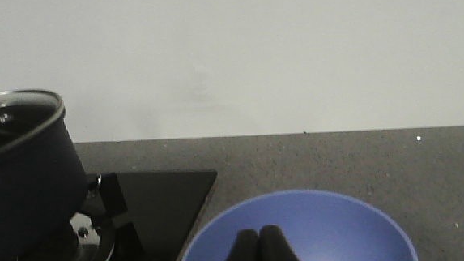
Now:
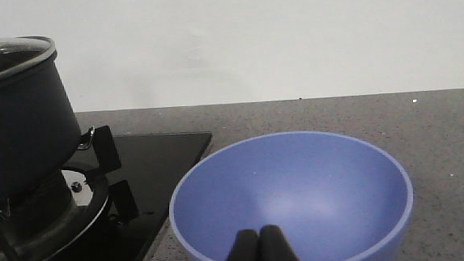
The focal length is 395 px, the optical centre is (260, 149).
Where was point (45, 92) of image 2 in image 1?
[55, 150]
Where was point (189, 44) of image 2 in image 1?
[194, 79]
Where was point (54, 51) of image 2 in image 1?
[63, 110]
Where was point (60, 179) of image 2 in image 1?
[66, 229]
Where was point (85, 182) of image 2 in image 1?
[91, 227]
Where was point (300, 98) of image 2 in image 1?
[304, 132]
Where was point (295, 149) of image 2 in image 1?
[301, 206]
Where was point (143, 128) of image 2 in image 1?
[149, 163]
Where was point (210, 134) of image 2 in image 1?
[215, 173]
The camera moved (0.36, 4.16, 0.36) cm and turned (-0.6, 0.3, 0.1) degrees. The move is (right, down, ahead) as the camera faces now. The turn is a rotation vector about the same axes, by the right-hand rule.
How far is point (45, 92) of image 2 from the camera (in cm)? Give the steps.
In image 1: (55, 150)
Lens distortion: small
With the camera's turn undone = (55, 150) rotated by (0.6, -0.3, -0.1) degrees = (52, 146)
Parallax in y = 146 - 92 = 54 px
Pixels from centre = 146 - 149 = -3 px
Depth = (focal length * move down - pixels from centre * move ahead) / parallax = (395 * 4.16 - (-3) * 0.36) / 54 = (1643.2 - (-1.08)) / 54 = 1644.28 / 54 = 30.4 cm
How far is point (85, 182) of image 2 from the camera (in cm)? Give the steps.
In image 1: (91, 227)
Lens distortion: small
With the camera's turn undone = (91, 227) rotated by (0.6, -0.3, -0.1) degrees = (89, 223)
Parallax in y = 223 - 182 = 41 px
Pixels from centre = 223 - 149 = 74 px
Depth = (focal length * move down - pixels from centre * move ahead) / parallax = (395 * 4.16 - 74 * 0.36) / 41 = (1643.2 - 26.64) / 41 = 1616.56 / 41 = 39.4 cm
